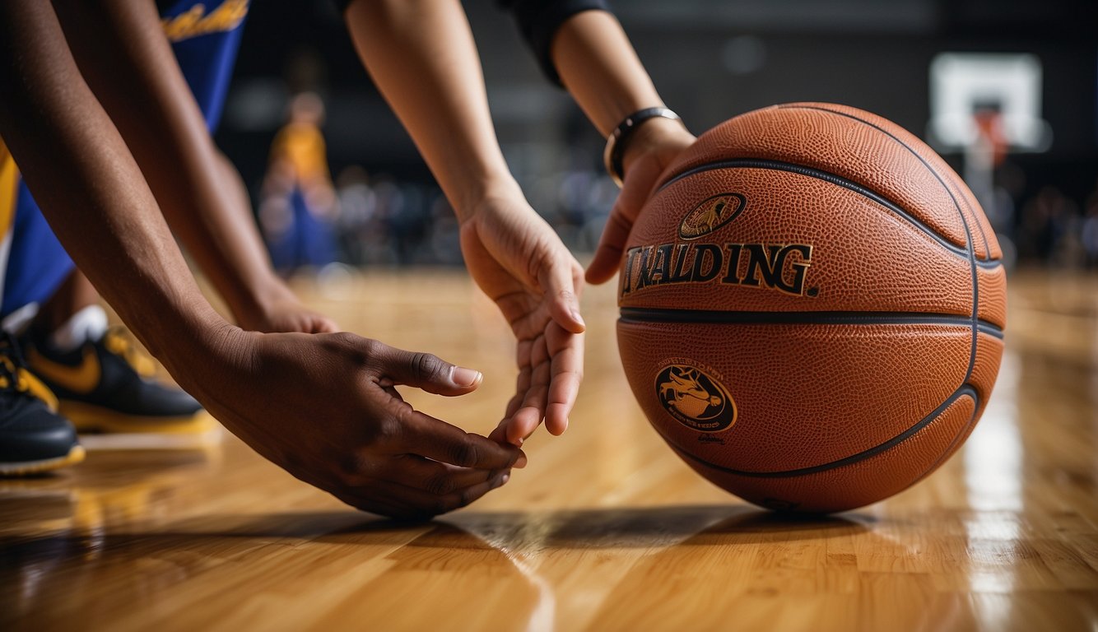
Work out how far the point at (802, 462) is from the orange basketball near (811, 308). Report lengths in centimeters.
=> about 11cm
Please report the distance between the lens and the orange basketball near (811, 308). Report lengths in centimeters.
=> about 98cm
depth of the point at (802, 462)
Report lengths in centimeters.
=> about 100cm
